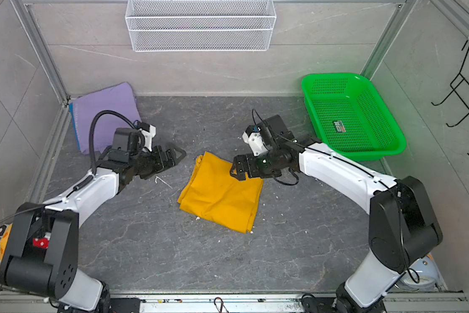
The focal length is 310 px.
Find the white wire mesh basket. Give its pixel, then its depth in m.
(149, 29), 0.898 m
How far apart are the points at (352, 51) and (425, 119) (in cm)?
33.5
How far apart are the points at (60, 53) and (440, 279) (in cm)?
138.9
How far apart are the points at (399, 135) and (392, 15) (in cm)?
39.5
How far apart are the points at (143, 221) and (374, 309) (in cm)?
61.4
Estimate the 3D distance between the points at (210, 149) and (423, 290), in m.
0.69
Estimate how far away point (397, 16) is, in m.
0.98
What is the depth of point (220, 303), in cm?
77.0
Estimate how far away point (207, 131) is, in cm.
112.1
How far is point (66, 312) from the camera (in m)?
0.75
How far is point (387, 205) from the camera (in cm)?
46.2
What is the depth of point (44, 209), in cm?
48.2
